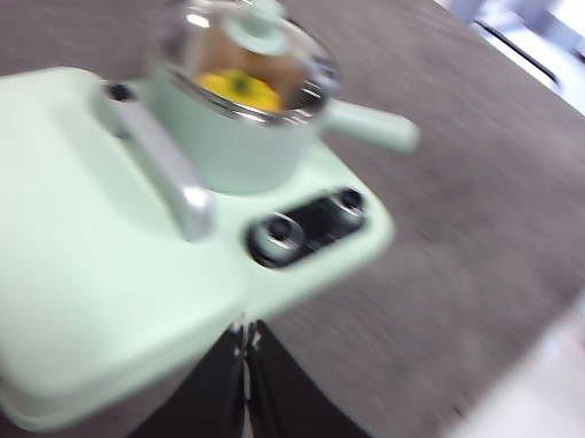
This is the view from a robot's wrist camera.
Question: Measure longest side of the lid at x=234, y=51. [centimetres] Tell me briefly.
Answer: The overall length of the lid at x=234, y=51 works out to 15.8 centimetres.

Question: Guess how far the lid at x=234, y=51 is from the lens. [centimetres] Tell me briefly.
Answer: In camera coordinates, the lid at x=234, y=51 has a depth of 43.6 centimetres.

